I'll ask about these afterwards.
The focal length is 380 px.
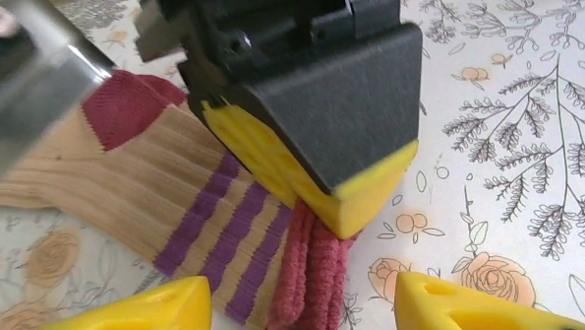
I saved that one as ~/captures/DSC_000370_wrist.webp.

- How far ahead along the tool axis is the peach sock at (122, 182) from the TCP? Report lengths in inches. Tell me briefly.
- Around 3.9 in to go.
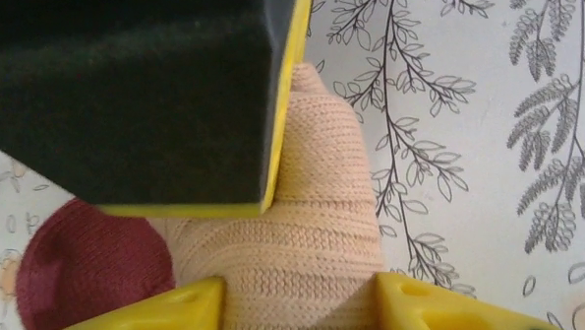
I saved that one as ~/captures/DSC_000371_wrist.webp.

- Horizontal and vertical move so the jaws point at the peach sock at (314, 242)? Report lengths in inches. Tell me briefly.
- Shift it 0.1 in right and 0.7 in up.
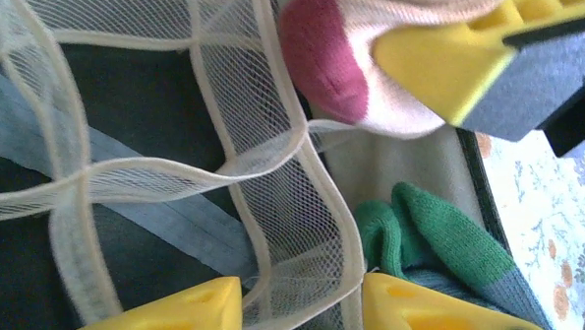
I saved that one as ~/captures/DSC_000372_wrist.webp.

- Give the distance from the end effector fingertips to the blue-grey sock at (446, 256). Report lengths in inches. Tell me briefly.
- About 3.3 in straight-line.
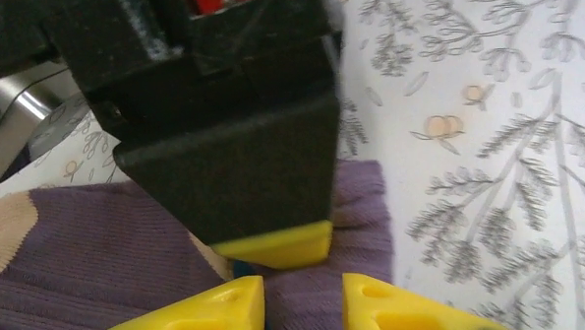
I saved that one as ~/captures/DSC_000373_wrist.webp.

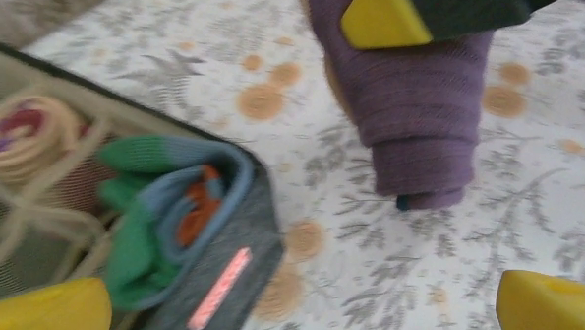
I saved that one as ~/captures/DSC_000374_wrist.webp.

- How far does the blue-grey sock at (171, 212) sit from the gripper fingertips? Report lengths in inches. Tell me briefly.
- The gap is 4.7 in.
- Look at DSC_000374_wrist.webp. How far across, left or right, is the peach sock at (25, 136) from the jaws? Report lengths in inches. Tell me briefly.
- Just about 6.4 in left.
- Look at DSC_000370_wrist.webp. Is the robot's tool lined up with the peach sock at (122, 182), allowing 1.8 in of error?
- No.
